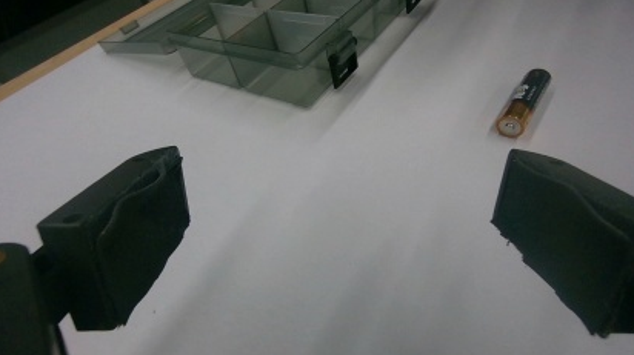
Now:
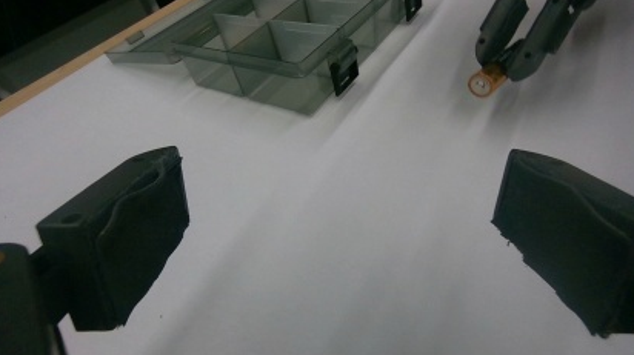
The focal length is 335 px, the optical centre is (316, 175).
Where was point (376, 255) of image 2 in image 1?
[374, 252]
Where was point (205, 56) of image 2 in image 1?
[201, 46]
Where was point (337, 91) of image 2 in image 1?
[336, 83]
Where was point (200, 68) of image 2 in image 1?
[196, 59]
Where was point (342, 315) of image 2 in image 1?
[339, 312]
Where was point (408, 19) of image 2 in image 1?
[408, 11]
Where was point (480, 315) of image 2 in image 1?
[479, 313]
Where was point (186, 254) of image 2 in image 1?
[181, 249]
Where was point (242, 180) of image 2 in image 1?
[238, 174]
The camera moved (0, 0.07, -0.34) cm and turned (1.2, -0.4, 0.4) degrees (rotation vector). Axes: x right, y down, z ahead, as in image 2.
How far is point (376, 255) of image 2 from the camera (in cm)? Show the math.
Same point in image 1: (374, 252)
Lens distortion: small
With the camera's turn undone = (374, 252) rotated by (-1.2, 0.4, -0.4) degrees = (377, 259)
Disparity in y = 259 − 255 = 4 px, too small to triangulate
Depth ≈ 15.5 cm
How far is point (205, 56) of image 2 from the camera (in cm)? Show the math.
Same point in image 1: (201, 46)
Lens distortion: small
With the camera's turn undone = (201, 46) rotated by (-1.2, 0.4, -0.4) degrees = (204, 55)
Disparity in x = 204 − 205 = -1 px, too small to triangulate
Depth ≈ 24.4 cm
